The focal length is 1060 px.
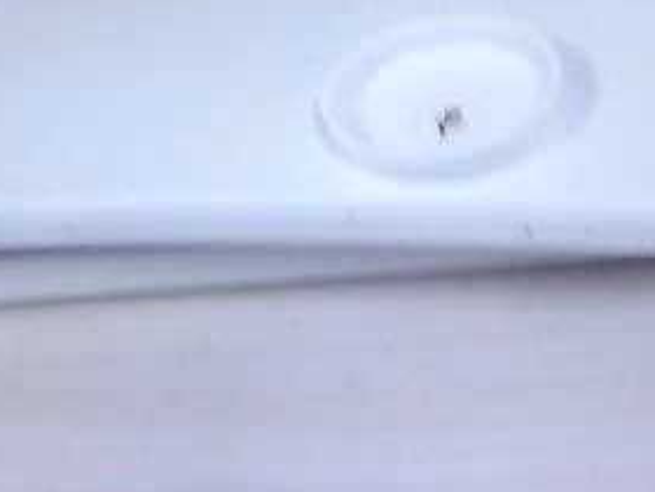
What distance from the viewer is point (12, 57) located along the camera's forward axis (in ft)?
1.186

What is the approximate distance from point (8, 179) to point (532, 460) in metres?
0.166

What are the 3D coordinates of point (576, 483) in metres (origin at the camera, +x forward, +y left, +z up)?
(0.267, -0.062, -0.059)

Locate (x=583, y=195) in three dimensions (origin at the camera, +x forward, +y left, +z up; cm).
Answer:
(26.4, -6.4, 1.3)

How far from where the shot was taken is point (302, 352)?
31.3 centimetres

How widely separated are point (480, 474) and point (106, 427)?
0.348ft

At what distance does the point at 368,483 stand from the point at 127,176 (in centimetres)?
10.7

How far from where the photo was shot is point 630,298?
12.04 inches

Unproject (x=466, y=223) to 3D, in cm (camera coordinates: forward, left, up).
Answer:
(27.2, -3.6, 0.6)

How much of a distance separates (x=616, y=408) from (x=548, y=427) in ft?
0.061

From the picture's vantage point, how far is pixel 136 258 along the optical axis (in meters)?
0.320

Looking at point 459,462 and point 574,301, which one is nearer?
point 459,462

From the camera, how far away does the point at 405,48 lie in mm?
320

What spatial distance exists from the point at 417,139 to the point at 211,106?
0.224ft

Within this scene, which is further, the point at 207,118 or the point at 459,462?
the point at 207,118

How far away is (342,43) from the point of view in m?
0.333

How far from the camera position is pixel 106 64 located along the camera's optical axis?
0.348 meters

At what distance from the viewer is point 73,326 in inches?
13.29

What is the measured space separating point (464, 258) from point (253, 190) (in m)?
0.063

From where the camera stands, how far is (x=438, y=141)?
28.5 centimetres
